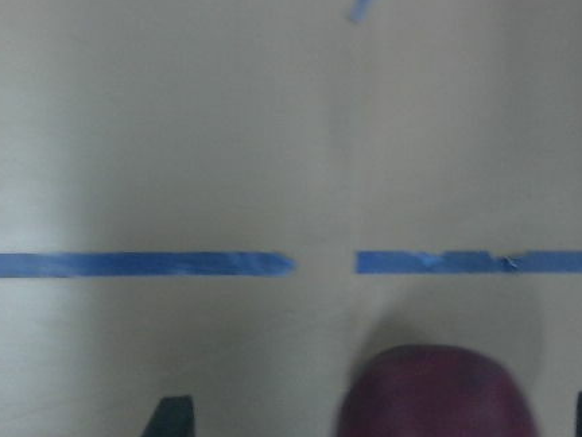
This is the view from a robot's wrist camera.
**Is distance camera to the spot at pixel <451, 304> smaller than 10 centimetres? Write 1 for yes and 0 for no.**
0

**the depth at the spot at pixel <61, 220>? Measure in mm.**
Roughly 257 millimetres from the viewpoint.

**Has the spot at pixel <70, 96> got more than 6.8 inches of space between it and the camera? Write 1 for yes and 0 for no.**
1

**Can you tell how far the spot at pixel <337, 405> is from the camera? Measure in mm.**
275 millimetres or so.

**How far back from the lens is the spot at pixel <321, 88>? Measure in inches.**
It's roughly 9.9 inches from the lens.

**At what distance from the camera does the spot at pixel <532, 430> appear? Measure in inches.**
8.8 inches or so.

